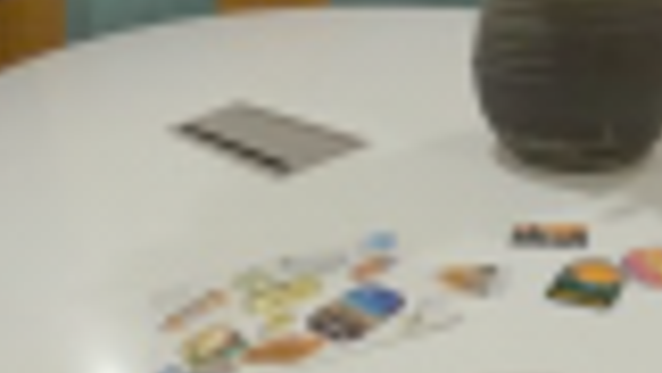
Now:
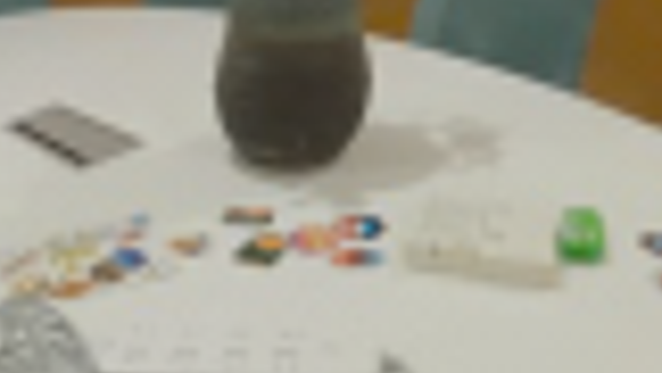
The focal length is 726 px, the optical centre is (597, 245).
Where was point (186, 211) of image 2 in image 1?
[450, 230]
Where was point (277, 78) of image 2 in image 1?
[573, 46]
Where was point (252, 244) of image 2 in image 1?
[567, 275]
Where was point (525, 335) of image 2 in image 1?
out of view
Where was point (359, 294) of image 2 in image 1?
out of view
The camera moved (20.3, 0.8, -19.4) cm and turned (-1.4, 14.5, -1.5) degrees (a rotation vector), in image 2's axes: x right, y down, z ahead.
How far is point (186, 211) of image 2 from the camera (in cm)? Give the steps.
Same point in image 1: (450, 230)
Lens distortion: too large to triangulate
Depth by eye ≈ 70.5 cm
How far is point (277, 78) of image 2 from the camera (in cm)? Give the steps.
Same point in image 1: (573, 46)
Lens distortion: too large to triangulate
Depth by eye ≈ 74.6 cm
